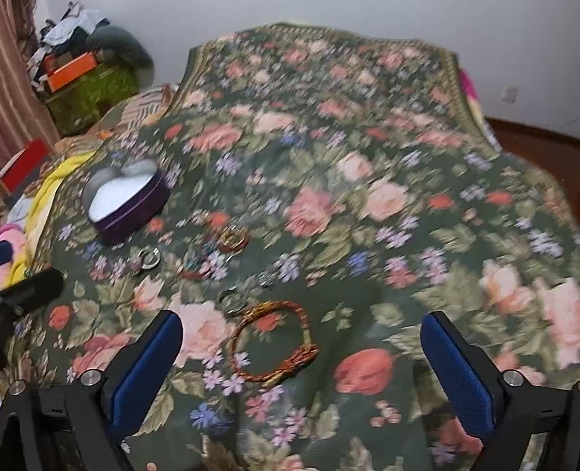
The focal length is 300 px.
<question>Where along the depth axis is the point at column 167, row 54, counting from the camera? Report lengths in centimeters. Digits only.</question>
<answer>144.6</answer>
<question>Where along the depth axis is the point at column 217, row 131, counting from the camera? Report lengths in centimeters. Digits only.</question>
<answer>34.4</answer>
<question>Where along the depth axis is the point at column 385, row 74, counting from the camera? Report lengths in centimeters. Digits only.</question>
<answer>63.3</answer>
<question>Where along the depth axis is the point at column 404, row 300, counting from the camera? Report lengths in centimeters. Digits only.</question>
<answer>15.2</answer>
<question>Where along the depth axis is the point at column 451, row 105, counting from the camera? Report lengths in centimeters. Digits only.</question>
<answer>60.5</answer>
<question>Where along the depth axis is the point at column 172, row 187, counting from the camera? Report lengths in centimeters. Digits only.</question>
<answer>31.7</answer>
